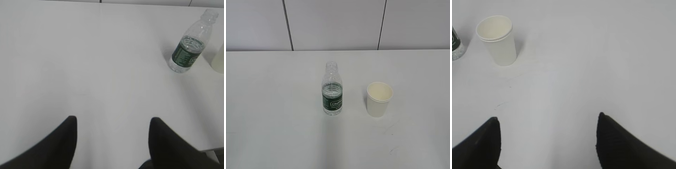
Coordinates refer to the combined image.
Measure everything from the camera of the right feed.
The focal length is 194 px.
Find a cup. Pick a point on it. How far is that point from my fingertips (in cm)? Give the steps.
Where the fingertips would meet: pixel (548, 129), depth ≈ 12.1 cm
Cup: pixel (497, 39), depth ≈ 36.5 cm
Forward = object depth - fingertip depth = 36.5 - 12.1 = 24.4 cm
Right of the fingertips ≈ -9.6 cm
Down from the fingertips ≈ -11.5 cm
Distance = √(forward² + right² + down²) = √(24.4² + (-9.6)² + (-11.5)²) = 28.6 cm
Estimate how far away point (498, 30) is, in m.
0.409
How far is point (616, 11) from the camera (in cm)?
53.4
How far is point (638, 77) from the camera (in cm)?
40.5
